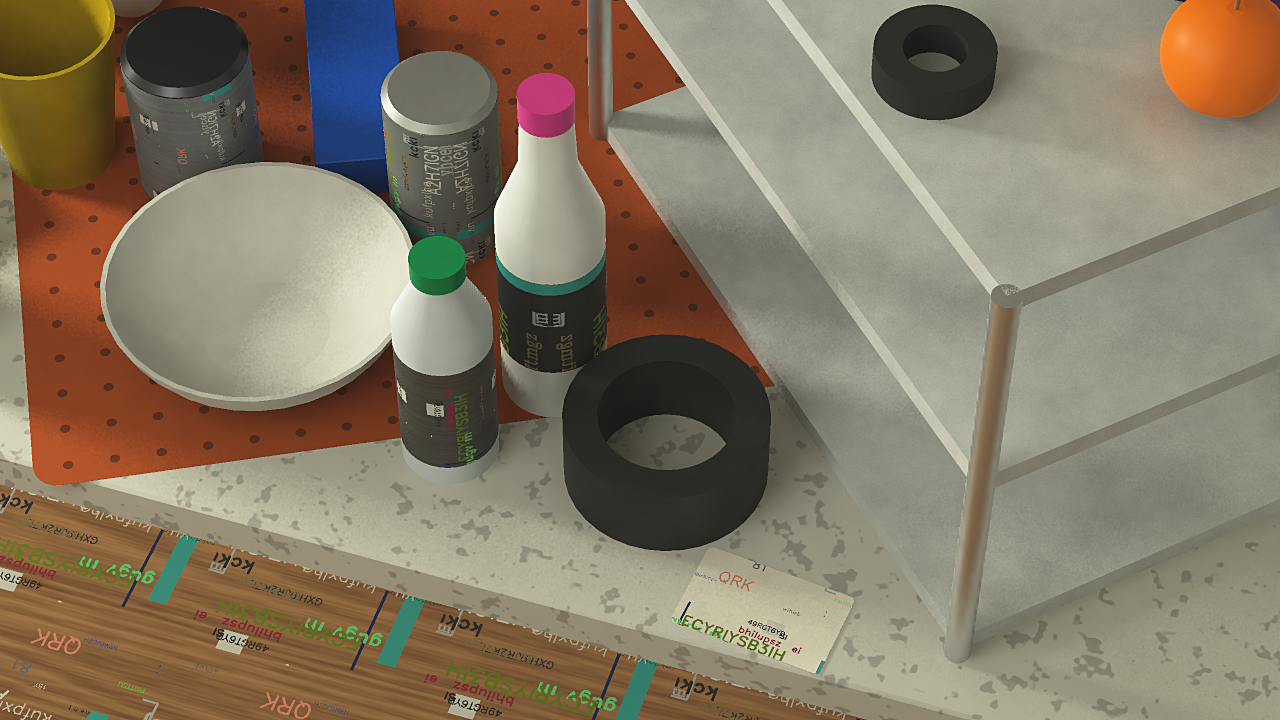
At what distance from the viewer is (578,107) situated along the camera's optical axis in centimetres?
193.3

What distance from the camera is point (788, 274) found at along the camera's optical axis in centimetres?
183.0

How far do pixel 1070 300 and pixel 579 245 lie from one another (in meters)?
0.261

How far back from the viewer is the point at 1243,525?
1.730m

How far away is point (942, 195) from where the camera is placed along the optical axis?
4.895ft

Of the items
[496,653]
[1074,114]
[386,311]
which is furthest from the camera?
[496,653]

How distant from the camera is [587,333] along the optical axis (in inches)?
68.25

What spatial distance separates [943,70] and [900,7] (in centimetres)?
4.8

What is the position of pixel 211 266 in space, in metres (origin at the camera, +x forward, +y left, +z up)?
(1.837, 0.250, 0.055)

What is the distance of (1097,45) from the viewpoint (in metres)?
1.555

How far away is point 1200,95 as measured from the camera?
149.5 centimetres

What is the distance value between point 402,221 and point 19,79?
0.233m

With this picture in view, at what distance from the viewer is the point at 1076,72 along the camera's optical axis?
60.77 inches

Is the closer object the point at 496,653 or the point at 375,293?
the point at 375,293

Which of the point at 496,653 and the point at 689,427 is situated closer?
the point at 689,427

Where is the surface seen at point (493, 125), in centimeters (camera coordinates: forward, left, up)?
(178.0, 8.3, 13.3)

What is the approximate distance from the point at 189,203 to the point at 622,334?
263 millimetres

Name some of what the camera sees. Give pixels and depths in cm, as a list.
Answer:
- bowl (256,285): 183.6 cm
